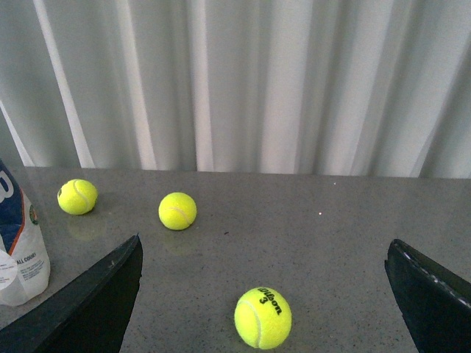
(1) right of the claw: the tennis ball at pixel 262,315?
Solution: yes
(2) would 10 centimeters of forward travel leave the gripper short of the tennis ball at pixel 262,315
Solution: yes
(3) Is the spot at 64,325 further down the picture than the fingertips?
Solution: yes
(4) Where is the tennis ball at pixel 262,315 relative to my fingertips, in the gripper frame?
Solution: 2.0 centimeters right; 21.7 centimeters down; 12.5 centimeters forward
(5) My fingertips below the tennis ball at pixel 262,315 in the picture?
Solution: no
